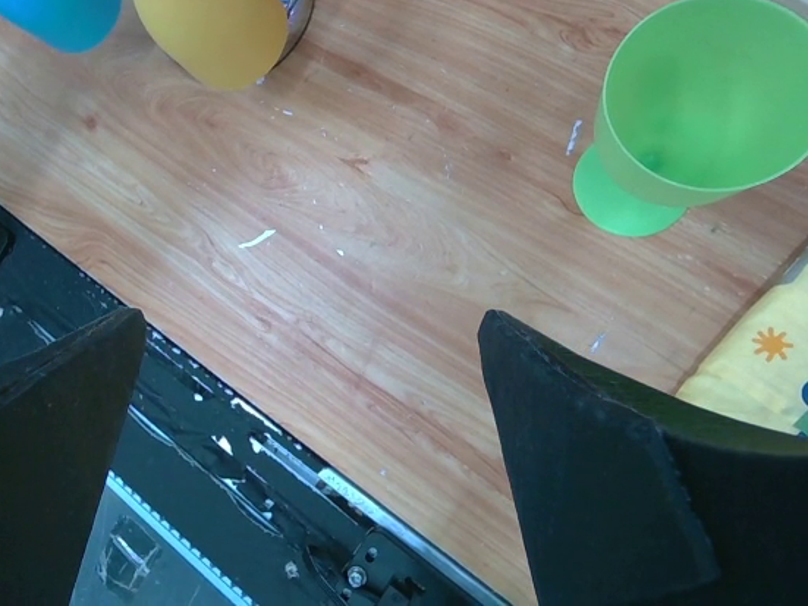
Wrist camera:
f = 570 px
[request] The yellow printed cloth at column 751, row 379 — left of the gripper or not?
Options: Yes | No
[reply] No
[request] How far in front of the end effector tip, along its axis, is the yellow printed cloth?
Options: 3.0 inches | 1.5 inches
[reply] 3.0 inches
